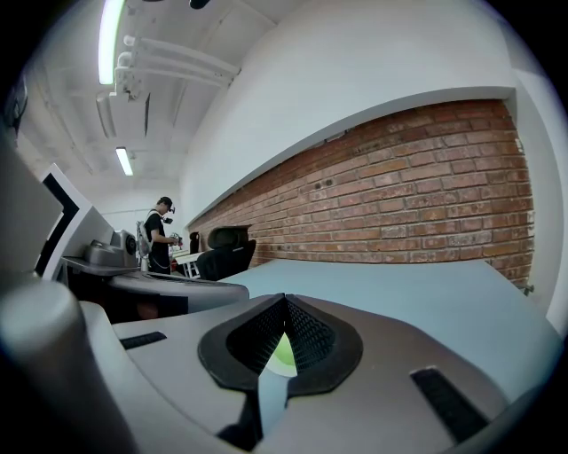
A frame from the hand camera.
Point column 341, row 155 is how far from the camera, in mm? Depth: 601 millimeters.
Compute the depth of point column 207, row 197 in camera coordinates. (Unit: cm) Roughly 157.3 centimeters from the viewpoint.
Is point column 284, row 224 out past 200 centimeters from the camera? no
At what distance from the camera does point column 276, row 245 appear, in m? It's about 0.995 meters away.
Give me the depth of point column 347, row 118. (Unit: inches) About 17.3 inches from the camera.
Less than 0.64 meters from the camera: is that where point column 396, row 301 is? yes
